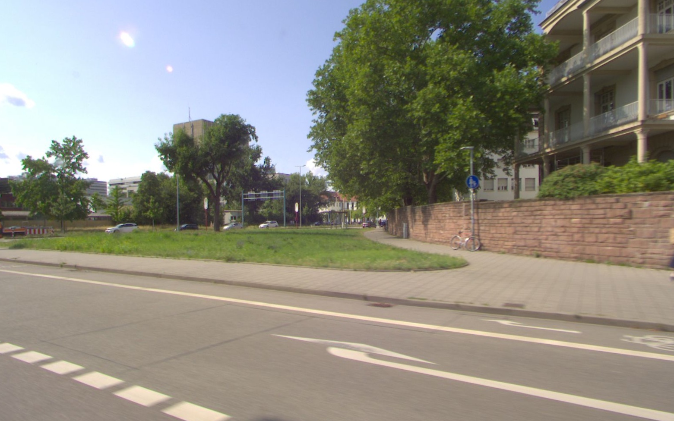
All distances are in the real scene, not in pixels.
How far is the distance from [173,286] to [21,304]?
138 inches

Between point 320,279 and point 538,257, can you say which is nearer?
point 320,279

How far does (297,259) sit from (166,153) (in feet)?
92.1

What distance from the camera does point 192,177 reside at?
3814 cm

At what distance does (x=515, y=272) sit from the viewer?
12.6 metres

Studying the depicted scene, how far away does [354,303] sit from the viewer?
29.3 ft

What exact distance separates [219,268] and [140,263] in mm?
3947

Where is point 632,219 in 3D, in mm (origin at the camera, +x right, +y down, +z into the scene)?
(9166, 274, 13548)

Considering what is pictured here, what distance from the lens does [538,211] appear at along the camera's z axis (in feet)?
54.3

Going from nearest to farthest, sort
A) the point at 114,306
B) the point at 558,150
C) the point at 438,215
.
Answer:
the point at 114,306, the point at 438,215, the point at 558,150

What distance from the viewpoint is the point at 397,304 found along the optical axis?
884 cm

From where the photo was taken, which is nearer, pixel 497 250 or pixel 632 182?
pixel 632 182

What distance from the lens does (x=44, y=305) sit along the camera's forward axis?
8.09 metres

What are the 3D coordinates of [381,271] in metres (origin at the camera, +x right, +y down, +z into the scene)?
(1.31, 1.74, 12.65)

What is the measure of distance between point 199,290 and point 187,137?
3157cm

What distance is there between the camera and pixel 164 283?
37.8ft

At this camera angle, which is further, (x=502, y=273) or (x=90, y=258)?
(x=90, y=258)

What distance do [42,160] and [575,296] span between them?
77018mm

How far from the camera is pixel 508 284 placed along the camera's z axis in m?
10.6

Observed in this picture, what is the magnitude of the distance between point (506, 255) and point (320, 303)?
39.1ft

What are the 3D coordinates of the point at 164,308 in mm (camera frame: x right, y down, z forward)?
(-3324, 1813, 7969)

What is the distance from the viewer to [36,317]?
6.93m

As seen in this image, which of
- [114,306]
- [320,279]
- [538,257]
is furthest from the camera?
[538,257]
